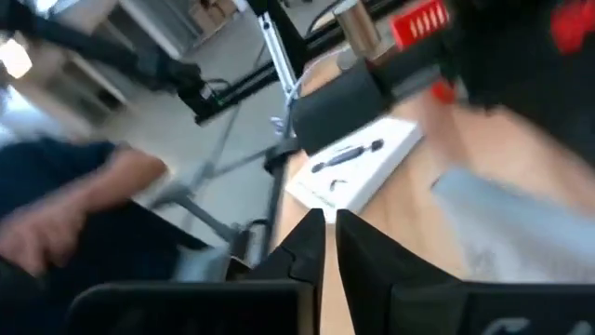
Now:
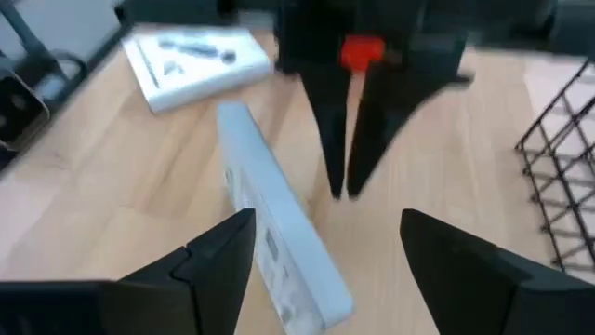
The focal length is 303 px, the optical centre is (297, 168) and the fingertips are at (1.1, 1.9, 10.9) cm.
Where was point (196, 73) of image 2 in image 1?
[358, 175]
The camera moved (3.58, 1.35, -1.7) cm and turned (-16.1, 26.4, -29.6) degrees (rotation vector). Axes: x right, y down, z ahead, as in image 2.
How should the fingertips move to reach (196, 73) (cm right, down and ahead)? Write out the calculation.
Same point in image 1: (358, 175)
Lens distortion: small
Corrected for the turn = (358, 175) rotated by (16.1, -26.4, 29.6) degrees = (232, 84)
Shift in x = 232 − 196 = 36 px
Pixels from centre = 232 − 297 = -65 px
Depth = (focal length × move right − pixels from centre × move ahead) ÷ shift = (303 × 3.58 − (-65) × (-1.7)) ÷ 36 = (1084.74 − 110.5) ÷ 36 = 974.24 ÷ 36 = 27.1 cm
Right of the camera ≈ -9.2 cm
Down from the camera ≈ -8.7 cm
From the fingertips = (right, down, depth) − fingertips = (-9.2, -8.7, 27.1) − (1.1, 1.9, 10.9) = (-10.3, -10.6, 16.2) cm
Is that point where the fingertips would close? no
